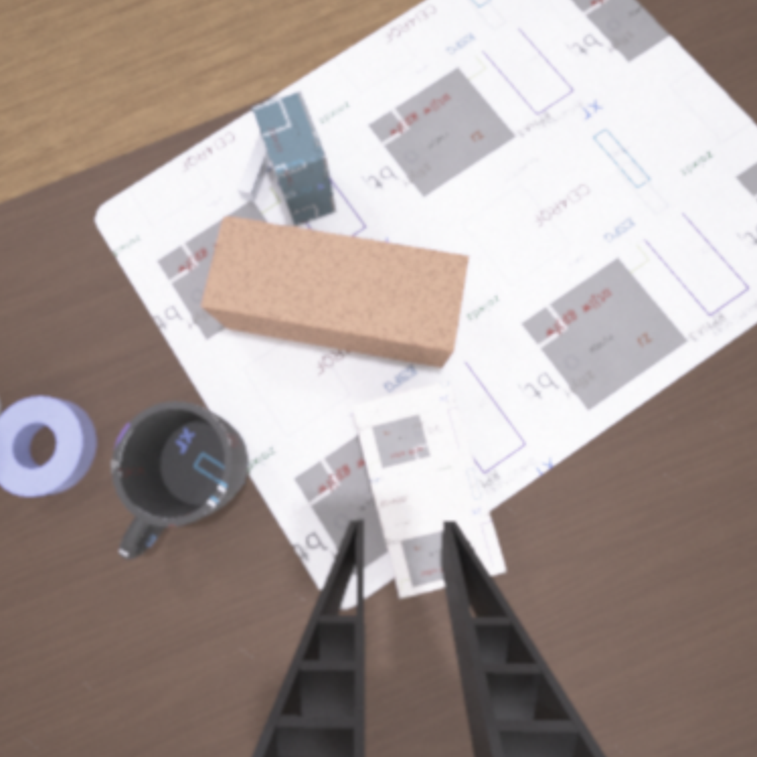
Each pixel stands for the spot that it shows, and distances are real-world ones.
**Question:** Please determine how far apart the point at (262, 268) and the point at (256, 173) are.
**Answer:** roughly 10.8 cm

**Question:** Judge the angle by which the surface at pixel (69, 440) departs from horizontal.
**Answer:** roughly 1 deg

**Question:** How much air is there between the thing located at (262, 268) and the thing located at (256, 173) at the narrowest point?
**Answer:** roughly 4.0 cm

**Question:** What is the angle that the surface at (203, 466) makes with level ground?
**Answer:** roughly 0 deg

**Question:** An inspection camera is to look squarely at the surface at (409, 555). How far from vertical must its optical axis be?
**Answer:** roughly 0 deg

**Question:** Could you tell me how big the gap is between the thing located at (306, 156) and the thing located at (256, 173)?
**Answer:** roughly 0.6 cm

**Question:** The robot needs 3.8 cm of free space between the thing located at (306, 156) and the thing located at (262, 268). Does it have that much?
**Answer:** no

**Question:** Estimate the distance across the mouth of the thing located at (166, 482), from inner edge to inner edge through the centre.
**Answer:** roughly 6.4 cm

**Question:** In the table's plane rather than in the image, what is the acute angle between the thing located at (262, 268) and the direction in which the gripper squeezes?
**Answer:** roughly 11 deg

